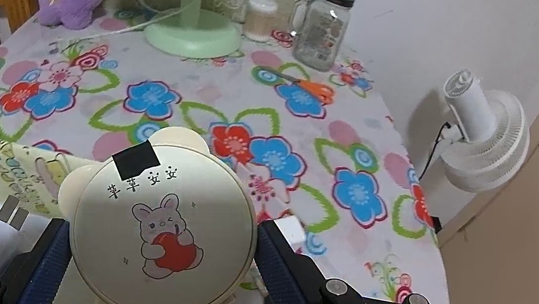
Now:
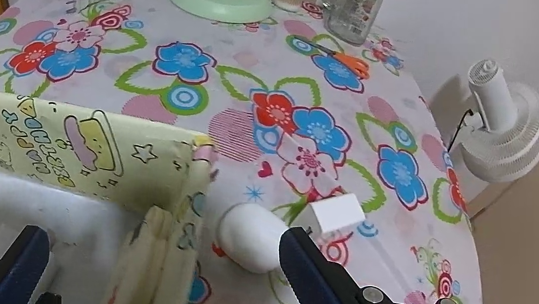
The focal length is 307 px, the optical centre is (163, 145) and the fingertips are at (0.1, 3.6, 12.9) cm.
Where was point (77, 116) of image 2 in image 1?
[44, 158]
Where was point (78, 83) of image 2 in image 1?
[57, 122]
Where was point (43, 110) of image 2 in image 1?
[19, 152]
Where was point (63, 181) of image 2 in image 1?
[40, 208]
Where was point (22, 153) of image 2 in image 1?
[6, 186]
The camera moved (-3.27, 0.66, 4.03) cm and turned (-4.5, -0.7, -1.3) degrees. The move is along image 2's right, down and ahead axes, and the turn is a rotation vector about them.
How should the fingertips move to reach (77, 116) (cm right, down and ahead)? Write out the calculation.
In image 1: (44, 158)
Lens distortion: too large to triangulate
Depth by eye ≈ 16.2 cm
Right of the camera ≈ -4.7 cm
Down from the camera ≈ -1.6 cm
Offset = (right, down, depth) − fingertips = (-4.7, -1.6, 16.2) − (0.1, 3.6, 12.9) = (-4.8, -5.2, 3.3) cm
Between the fingers? no
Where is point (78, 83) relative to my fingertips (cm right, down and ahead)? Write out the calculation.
In image 1: (57, 122)
Lens distortion: too large to triangulate
Depth by eye ≈ 31.9 cm
Right of the camera ≈ -9.3 cm
Down from the camera ≈ -6.7 cm
Offset = (right, down, depth) − fingertips = (-9.3, -6.7, 31.9) − (0.1, 3.6, 12.9) = (-9.4, -10.3, 19.0) cm
Between the fingers? no
